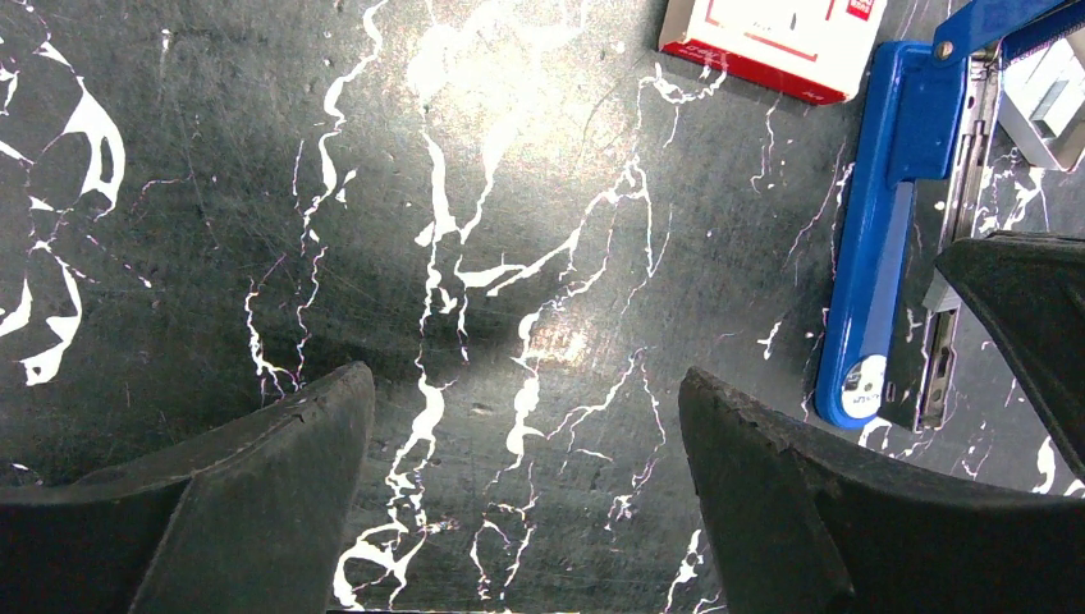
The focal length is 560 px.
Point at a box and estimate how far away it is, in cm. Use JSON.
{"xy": [792, 45], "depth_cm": 17.0}
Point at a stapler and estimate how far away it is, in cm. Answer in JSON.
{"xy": [932, 90], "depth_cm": 18.5}
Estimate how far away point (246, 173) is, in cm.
14.9
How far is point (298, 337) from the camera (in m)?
0.164
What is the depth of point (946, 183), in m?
0.186
